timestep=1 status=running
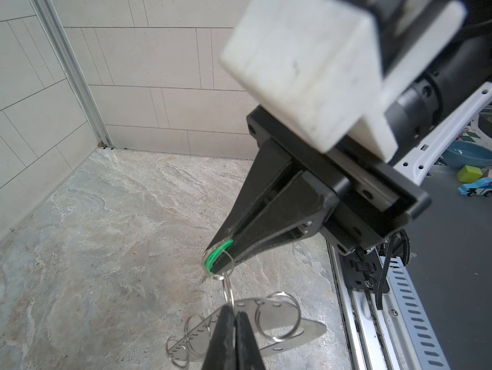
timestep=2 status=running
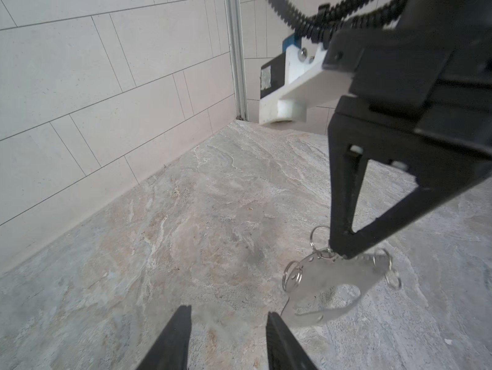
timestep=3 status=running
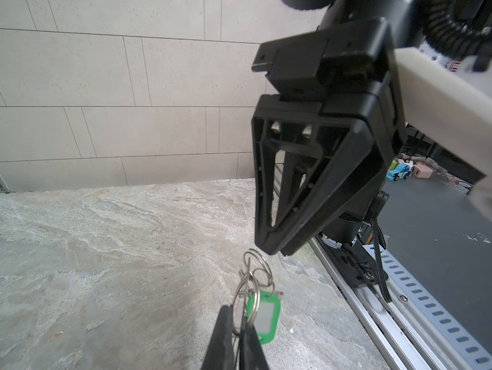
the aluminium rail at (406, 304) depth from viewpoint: 32.9cm
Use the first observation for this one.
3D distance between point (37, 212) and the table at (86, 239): 18.3cm
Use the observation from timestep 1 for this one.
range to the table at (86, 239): 42.7cm
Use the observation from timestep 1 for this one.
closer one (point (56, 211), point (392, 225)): point (392, 225)
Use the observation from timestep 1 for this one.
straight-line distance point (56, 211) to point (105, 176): 14.4cm
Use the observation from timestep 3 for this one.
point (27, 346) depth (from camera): 22.0cm
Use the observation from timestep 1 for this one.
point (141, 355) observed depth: 29.3cm
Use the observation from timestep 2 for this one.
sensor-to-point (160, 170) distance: 56.5cm
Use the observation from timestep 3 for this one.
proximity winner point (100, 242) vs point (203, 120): point (100, 242)
